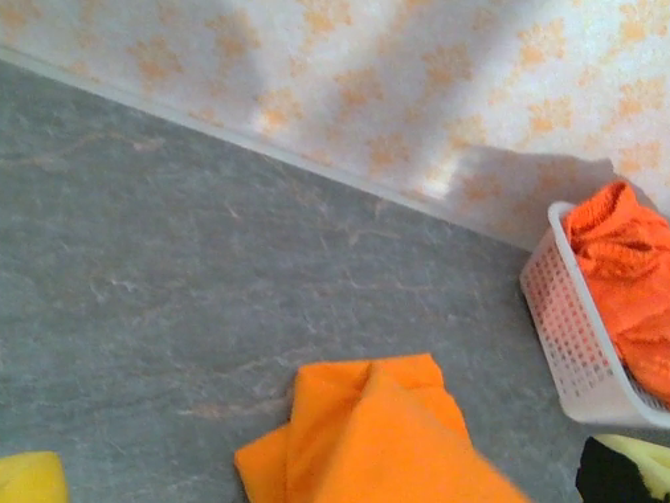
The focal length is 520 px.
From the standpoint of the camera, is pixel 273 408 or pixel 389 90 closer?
pixel 273 408

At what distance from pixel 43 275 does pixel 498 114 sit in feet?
1.634

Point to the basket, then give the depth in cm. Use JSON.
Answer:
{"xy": [571, 336], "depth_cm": 55.9}

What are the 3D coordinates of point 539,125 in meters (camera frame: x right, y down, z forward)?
(0.237, -0.147, 0.620)

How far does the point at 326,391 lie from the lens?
1.349 feet

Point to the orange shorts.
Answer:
(399,482)

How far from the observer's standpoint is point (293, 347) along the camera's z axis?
1.528 feet

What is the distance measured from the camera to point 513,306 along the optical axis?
64.1cm

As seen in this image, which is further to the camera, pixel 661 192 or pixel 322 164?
pixel 661 192

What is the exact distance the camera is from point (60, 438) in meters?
0.340

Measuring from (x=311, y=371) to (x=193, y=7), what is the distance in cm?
36.8

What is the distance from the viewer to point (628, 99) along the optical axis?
59.3 centimetres

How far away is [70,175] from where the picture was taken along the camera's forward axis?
0.465 m

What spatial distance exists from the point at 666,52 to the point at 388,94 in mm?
283

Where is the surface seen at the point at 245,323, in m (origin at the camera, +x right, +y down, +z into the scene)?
(-0.080, 0.064, 0.458)

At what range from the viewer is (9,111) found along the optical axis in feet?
1.555

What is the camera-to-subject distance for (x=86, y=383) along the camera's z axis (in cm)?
36.8

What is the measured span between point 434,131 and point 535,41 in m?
0.139

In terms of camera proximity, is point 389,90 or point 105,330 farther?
point 389,90
